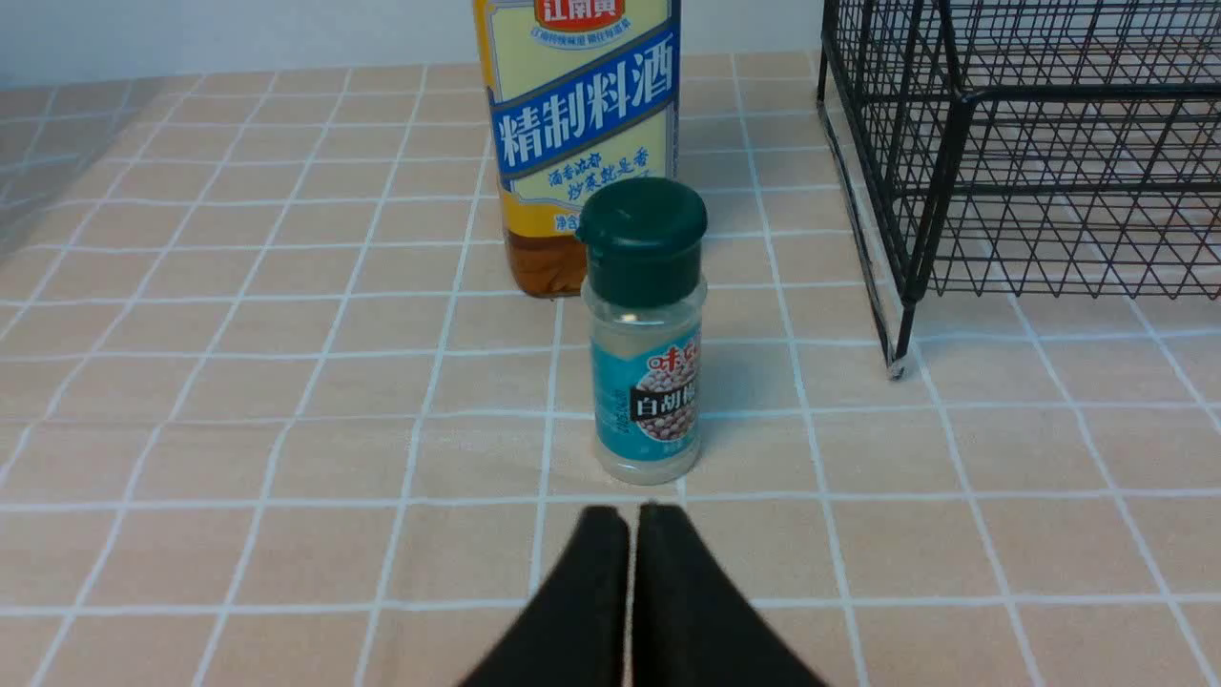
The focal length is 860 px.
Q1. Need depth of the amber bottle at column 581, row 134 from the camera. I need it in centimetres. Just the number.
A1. 33.1

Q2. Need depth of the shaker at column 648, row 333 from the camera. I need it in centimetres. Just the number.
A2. 25.3

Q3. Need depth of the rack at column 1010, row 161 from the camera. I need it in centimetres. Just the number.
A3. 45.1

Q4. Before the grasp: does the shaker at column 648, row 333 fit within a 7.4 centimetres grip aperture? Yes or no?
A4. yes

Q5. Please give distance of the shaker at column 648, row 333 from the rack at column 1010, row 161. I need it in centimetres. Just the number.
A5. 29.5

